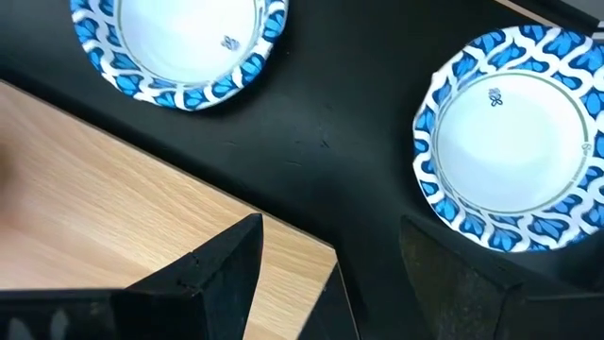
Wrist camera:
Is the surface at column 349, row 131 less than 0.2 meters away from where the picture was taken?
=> no
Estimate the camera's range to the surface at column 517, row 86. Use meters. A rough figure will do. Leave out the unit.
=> 0.28
